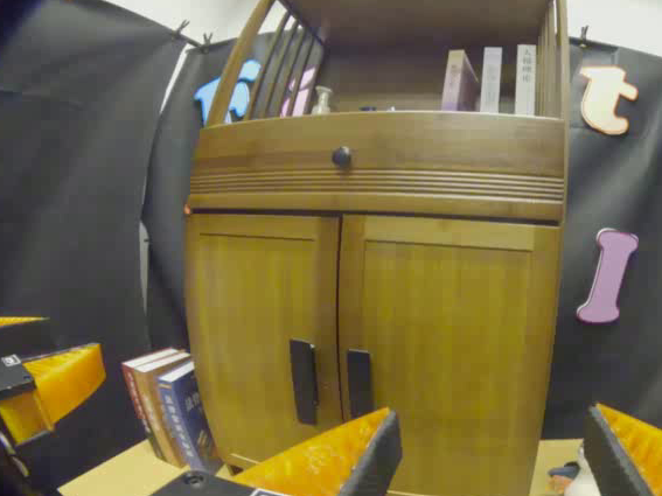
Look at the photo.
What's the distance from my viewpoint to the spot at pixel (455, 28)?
71.1 cm
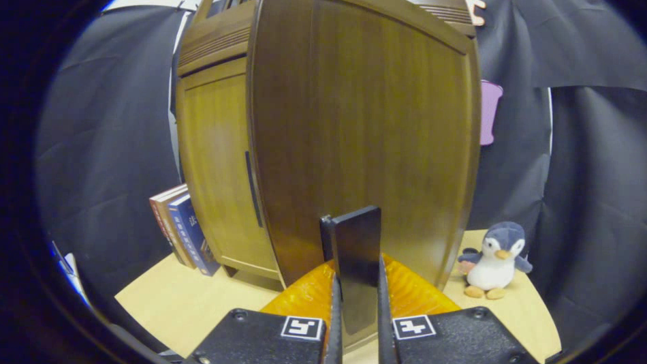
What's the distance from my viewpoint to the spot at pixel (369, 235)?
12.0 cm
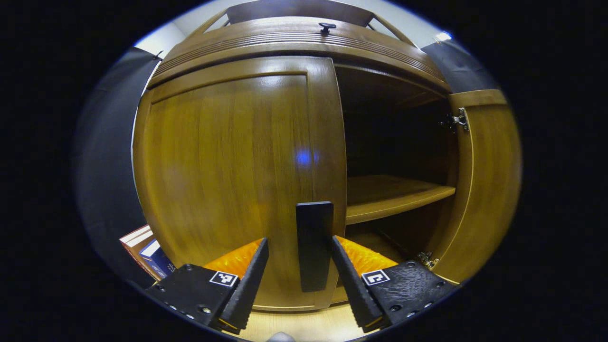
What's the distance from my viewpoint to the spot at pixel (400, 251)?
34.2 cm
